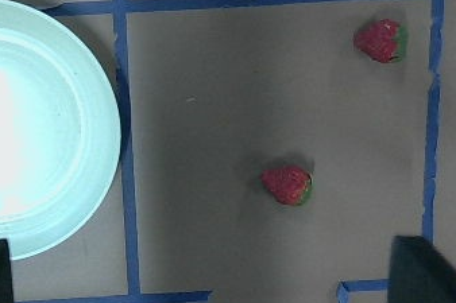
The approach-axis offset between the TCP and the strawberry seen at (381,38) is 30.5 cm.
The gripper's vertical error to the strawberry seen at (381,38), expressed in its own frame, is 2.3 cm up.
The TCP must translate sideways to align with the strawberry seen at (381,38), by 14.3 cm to the right.
